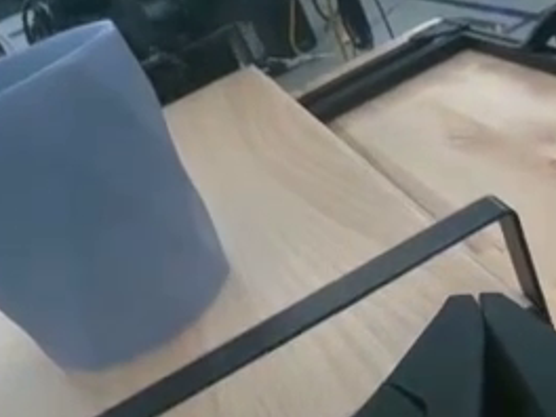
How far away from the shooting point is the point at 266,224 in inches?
11.31

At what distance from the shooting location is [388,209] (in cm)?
25.0

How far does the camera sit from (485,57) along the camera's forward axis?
74.8 cm

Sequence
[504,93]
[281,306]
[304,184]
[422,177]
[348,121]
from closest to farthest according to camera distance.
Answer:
[281,306] → [304,184] → [422,177] → [504,93] → [348,121]

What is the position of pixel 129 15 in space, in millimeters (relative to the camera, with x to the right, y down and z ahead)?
(-120, -160, 597)

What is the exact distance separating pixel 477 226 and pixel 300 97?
0.70m

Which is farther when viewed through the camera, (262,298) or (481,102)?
(481,102)

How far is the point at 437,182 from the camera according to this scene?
558 mm

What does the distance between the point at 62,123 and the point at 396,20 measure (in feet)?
14.03

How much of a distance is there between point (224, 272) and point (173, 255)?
2.9cm

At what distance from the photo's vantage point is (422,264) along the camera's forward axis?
0.17m

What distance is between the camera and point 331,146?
0.33 meters

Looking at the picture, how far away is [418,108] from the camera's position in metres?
0.70

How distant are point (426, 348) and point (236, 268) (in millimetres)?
187

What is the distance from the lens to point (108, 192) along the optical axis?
0.716 feet

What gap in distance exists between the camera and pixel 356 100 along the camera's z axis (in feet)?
2.62

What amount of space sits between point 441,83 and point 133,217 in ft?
1.88

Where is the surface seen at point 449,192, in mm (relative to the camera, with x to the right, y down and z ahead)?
(136, -13, 531)

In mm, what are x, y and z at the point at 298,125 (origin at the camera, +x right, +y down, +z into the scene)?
(12, -45, 371)

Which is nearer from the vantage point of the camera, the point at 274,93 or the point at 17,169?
the point at 17,169

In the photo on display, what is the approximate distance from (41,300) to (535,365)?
181 mm

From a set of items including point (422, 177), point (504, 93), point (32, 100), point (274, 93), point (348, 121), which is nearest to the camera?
point (32, 100)

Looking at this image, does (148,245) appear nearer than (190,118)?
Yes
